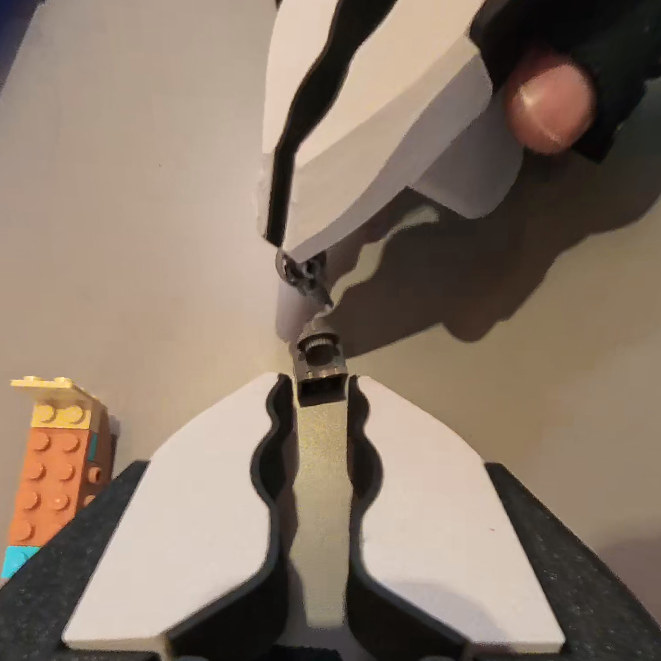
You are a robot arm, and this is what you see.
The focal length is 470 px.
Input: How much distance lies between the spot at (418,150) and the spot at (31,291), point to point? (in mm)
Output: About 137 mm.
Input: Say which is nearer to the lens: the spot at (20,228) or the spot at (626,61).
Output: The spot at (626,61).
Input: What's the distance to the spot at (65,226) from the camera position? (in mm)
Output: About 178 mm.
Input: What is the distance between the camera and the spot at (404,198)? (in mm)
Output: About 193 mm.
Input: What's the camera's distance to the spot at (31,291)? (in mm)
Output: About 166 mm.
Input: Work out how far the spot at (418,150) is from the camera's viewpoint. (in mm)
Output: About 110 mm.
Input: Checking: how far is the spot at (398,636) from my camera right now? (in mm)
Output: About 60 mm.
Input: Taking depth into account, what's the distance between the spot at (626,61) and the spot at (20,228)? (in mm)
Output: About 186 mm.
